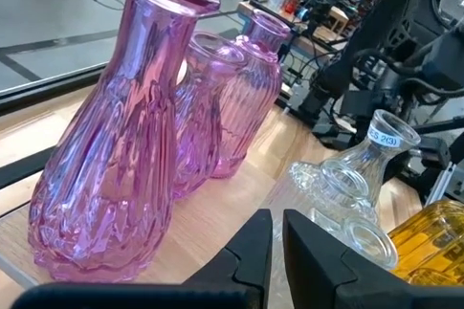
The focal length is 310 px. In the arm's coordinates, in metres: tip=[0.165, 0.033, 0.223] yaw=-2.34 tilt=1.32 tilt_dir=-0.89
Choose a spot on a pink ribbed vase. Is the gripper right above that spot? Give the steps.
Pink ribbed vase: at (214, 56)
Going straight down, the gripper lands: below the image
Offset right in the image ~ -0.040 m
Offset up in the image ~ 0.100 m
Image right, in the arm's axes = (cos(yaw), sin(yaw)) = (cos(-2.34), sin(-2.34)) = (-0.696, -0.718)
Image up, in the arm's axes = (-sin(yaw), cos(yaw)) = (0.718, -0.696)
Move = offset right * image right + offset up * image up = -0.040 * (-0.696, -0.718) + 0.100 * (0.718, -0.696) = (0.100, -0.041) m
Goal = tip + move = (0.165, 0.033) + (0.100, -0.041) = (0.265, -0.008) m
Length of the move = sqrt(0.100**2 + (-0.041)**2) = 0.108 m
Lined up (within 0.02 m)? 0.108 >= 0.02, so no
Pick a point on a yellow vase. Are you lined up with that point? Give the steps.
Yellow vase: at (448, 241)
Going straight down, the gripper lands: below the image
Offset right in the image ~ 0.133 m
Offset up in the image ~ 0.054 m
Image right, in the arm's axes = (cos(yaw), sin(yaw)) = (cos(-2.34), sin(-2.34)) = (-0.696, -0.718)
Image up, in the arm's axes = (-sin(yaw), cos(yaw)) = (0.718, -0.696)
Move = offset right * image right + offset up * image up = 0.133 * (-0.696, -0.718) + 0.054 * (0.718, -0.696) = (-0.054, -0.133) m
Goal = tip + move = (0.165, 0.033) + (-0.054, -0.133) = (0.111, -0.100) m
Length of the move = sqrt((-0.054)**2 + (-0.133)**2) = 0.144 m
Lined up (within 0.02 m)? 0.144 >= 0.02, so no
